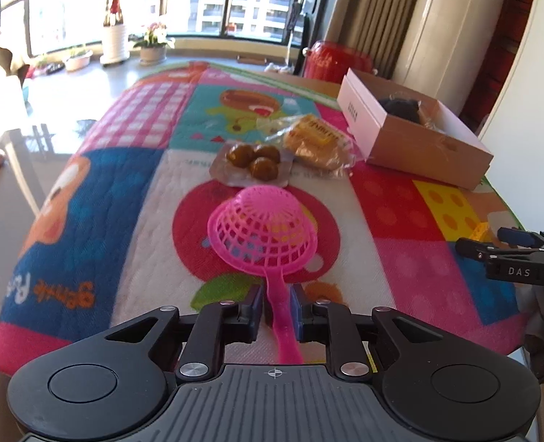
The 3D distance between the red pot at pixel 341,62 and the bagged bun at pixel 319,142 comes to thirty-two inches.
The pink toy strainer at pixel 262,231 is at a depth of six inches.
The range from the camera to the bagged bun at pixel 319,142 is ten inches.
The red pot at pixel 341,62 has a depth from the camera of thirty-three inches.
Relative to the camera, point 309,131 sits at a depth of ten inches.
From the viewpoint of this photo, point 76,257 is six inches away.
